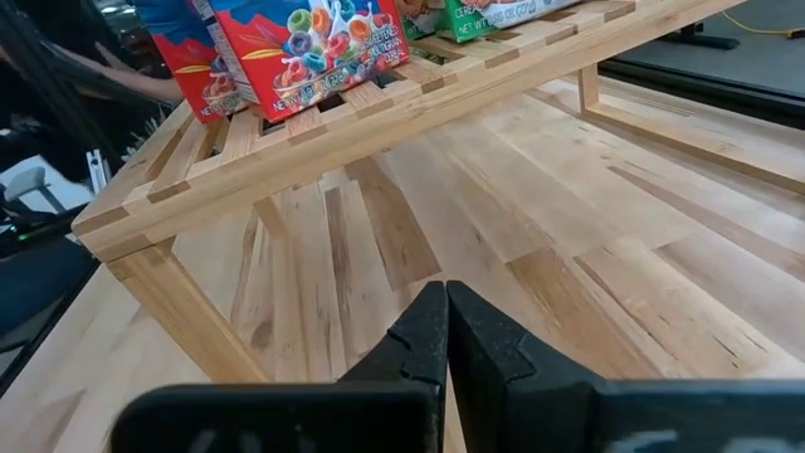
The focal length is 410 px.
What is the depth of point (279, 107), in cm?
16.7
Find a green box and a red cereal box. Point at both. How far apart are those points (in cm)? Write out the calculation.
Green box: pixel (473, 18), depth: about 17.8 cm
Red cereal box: pixel (311, 45), depth: about 16.4 cm
Difference across the image: about 7.0 cm
Depth difference = 17.8 - 16.4 = 1.4 cm
Total distance = sqrt(difference across the image^2 + depth difference^2) = sqrt(7.0^2 + 1.4^2) = 7.1 cm
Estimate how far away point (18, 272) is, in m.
0.59
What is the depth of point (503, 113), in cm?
54.8
